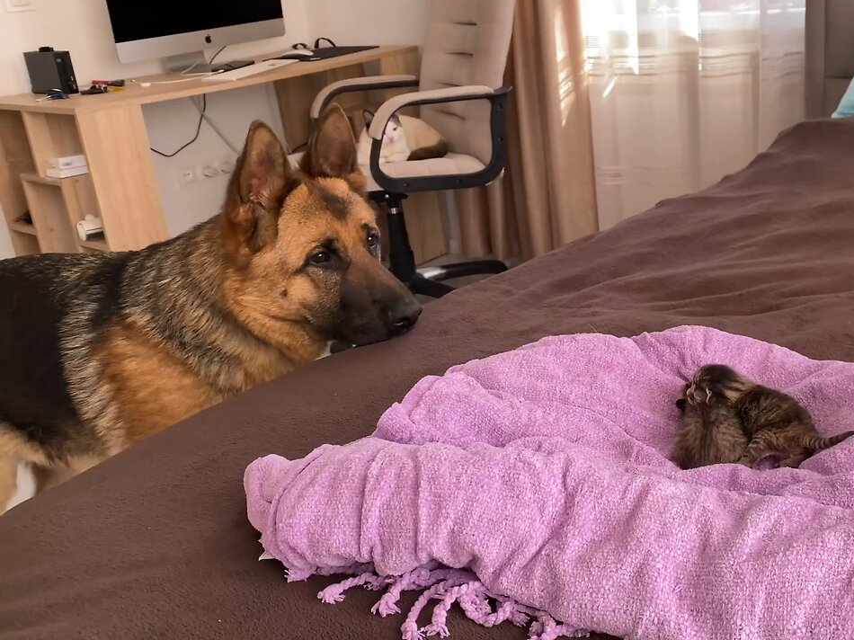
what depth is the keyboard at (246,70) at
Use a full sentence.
Along the camera's viewing axis, the keyboard at (246,70) is 9.9 ft out.
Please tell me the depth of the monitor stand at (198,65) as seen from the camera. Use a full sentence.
The distance between the lens and the monitor stand at (198,65) is 10.6 ft.
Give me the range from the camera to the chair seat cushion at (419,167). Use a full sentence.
Seen from the camera, the chair seat cushion at (419,167) lies at a depth of 9.5 ft.
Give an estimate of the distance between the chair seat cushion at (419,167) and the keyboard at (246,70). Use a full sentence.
The vector from the chair seat cushion at (419,167) to the keyboard at (246,70) has a length of 1.8 ft.
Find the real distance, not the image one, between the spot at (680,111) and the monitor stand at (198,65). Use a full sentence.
The spot at (680,111) and the monitor stand at (198,65) are 4.5 ft apart.
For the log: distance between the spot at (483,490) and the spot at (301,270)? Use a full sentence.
In the real scene, the spot at (483,490) and the spot at (301,270) are separated by 2.2 ft, point to point.
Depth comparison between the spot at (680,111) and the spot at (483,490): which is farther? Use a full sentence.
Of the spot at (680,111) and the spot at (483,490), the one sitting further away is the spot at (680,111).
